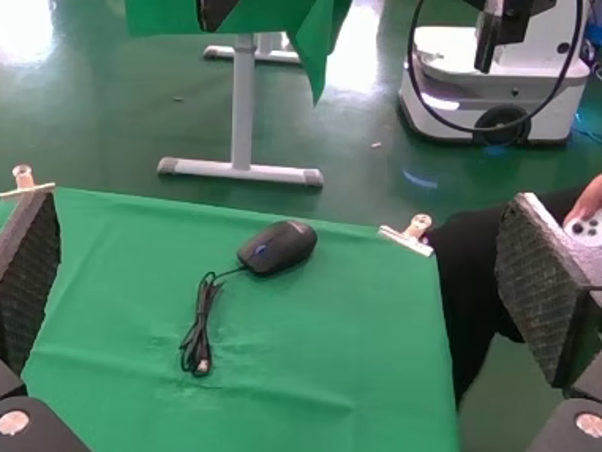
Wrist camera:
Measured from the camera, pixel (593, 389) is 97 mm away.
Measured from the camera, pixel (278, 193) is 1980 mm away.
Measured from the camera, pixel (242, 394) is 691 mm away.
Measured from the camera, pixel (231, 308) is 783 mm away.
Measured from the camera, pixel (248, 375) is 711 mm away.
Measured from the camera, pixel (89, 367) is 694 mm away.
